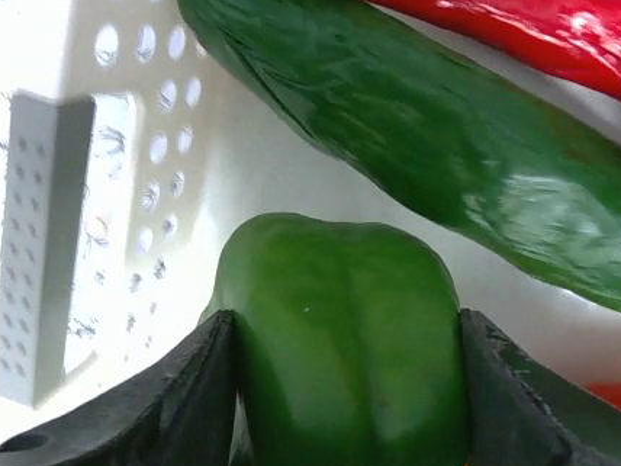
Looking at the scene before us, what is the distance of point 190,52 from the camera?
0.178 meters

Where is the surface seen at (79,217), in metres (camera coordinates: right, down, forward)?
(-0.054, -0.004, 0.151)

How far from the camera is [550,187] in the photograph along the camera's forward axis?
15.1 cm

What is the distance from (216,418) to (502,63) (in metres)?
0.124

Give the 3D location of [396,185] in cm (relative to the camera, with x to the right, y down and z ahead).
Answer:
(2.2, -1.2, 15.9)

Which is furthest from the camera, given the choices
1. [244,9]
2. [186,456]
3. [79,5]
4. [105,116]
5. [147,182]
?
[105,116]

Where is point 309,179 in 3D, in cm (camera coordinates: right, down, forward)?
(0.0, -1.8, 21.0)

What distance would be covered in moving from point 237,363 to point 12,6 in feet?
0.527

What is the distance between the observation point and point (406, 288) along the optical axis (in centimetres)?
13.6

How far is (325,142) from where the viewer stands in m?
0.163

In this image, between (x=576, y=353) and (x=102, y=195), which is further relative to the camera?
(x=102, y=195)

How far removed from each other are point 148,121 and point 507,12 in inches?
3.77

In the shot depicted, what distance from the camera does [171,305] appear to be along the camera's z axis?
0.231 meters

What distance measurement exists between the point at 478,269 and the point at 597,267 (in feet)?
0.169

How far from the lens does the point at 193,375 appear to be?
0.104 meters

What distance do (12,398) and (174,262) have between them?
72 mm

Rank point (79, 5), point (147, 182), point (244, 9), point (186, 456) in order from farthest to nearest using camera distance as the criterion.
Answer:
1. point (147, 182)
2. point (244, 9)
3. point (79, 5)
4. point (186, 456)

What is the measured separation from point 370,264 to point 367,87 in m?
0.043

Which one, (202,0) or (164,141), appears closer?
(202,0)

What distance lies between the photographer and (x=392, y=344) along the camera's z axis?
12.6cm

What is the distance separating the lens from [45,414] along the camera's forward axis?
16.8 cm

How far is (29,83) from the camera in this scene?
0.433ft

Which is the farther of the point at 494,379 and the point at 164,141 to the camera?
the point at 164,141
